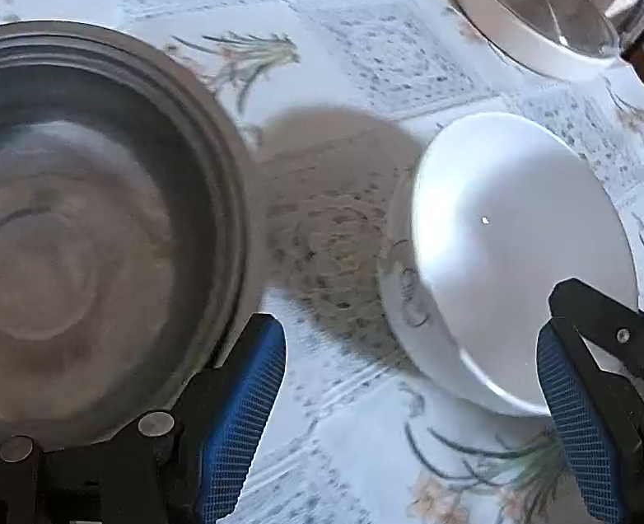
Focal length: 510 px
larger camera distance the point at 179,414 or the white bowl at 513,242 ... the white bowl at 513,242
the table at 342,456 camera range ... 17.4 centimetres
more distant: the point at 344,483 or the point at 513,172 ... the point at 513,172
